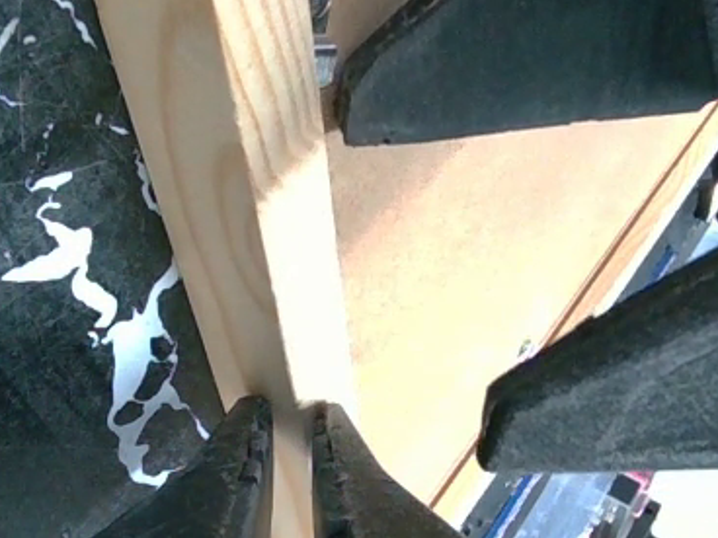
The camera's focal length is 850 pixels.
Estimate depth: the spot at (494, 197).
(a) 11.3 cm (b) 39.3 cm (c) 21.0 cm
c
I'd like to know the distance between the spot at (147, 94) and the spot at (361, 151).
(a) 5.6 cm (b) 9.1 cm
a
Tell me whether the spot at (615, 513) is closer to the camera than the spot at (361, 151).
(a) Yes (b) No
b
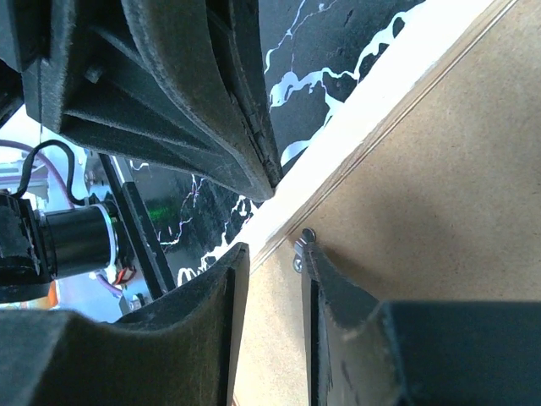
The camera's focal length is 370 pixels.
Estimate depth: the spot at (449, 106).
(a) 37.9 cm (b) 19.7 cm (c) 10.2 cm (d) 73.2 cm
c
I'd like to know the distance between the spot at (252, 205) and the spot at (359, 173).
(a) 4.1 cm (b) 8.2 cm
b
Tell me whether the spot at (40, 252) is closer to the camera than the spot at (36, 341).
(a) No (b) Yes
a
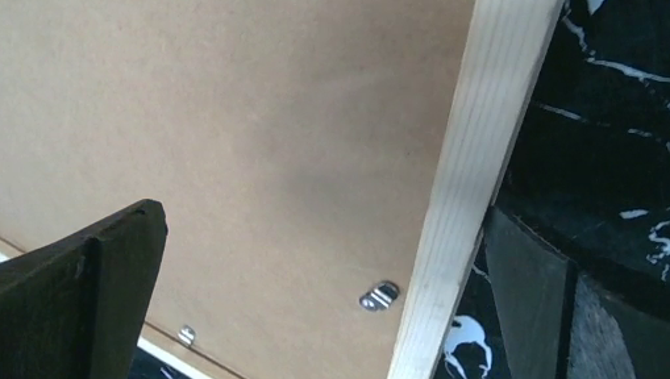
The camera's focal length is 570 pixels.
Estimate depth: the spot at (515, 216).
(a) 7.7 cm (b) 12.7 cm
b
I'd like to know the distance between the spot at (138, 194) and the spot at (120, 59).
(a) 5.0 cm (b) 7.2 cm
b
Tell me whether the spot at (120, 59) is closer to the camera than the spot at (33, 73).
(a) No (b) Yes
b
